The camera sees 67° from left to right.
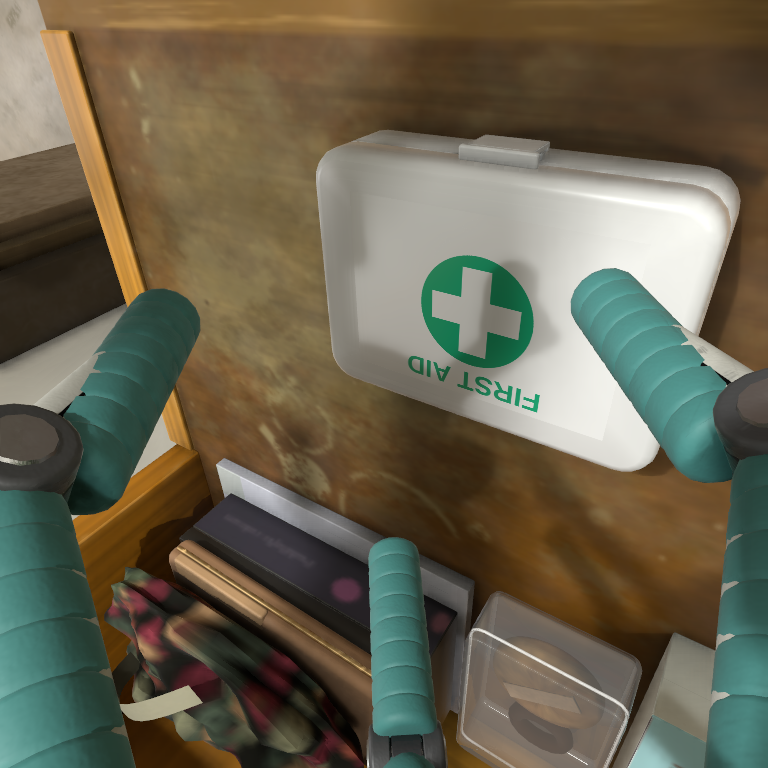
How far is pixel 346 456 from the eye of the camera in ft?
1.15

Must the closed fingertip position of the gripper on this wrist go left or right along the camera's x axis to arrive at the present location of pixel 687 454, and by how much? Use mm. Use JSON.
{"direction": "right", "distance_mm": 40}

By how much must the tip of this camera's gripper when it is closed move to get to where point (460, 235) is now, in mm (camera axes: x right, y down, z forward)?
(23, -55, 58)

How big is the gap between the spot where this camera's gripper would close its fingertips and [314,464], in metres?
0.25

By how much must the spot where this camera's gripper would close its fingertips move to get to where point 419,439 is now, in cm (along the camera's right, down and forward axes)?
(1.7, 2.2, 17.6)

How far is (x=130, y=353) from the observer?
0.10 meters

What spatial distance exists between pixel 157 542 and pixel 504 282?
1.193 feet

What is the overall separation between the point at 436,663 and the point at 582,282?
294mm

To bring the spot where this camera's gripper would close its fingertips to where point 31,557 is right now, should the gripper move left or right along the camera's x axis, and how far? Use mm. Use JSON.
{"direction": "left", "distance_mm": 39}

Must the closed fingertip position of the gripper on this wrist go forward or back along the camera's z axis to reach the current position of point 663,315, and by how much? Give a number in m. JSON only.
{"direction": "back", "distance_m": 0.032}

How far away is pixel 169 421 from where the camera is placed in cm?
44.6

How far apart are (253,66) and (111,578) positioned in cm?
34.8

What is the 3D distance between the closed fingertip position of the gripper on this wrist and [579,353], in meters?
0.09

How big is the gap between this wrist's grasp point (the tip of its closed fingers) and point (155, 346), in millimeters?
53

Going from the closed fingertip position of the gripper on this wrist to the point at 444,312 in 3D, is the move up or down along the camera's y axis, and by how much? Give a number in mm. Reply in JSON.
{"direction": "up", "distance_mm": 33}

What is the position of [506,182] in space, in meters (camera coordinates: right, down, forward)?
(0.036, -0.059, 0.172)

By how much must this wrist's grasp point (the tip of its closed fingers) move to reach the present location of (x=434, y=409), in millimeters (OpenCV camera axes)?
(24, 5, 159)

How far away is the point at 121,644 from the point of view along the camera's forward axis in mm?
442

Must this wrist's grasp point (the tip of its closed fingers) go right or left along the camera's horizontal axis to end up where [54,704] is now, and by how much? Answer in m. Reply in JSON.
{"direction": "left", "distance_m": 0.031}

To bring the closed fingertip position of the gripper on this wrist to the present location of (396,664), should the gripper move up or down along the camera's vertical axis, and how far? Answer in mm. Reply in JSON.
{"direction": "down", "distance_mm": 55}
